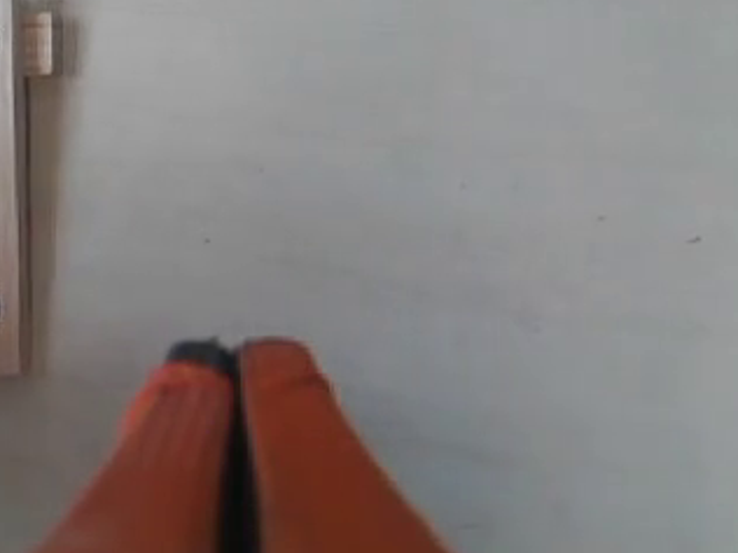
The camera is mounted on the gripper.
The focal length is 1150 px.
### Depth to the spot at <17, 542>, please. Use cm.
31.1 cm

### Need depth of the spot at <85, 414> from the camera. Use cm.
30.9 cm

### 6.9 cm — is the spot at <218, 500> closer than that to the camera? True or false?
False

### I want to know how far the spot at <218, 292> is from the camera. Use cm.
30.5 cm

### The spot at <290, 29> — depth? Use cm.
30.5 cm

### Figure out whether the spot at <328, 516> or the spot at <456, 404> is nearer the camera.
The spot at <328, 516>

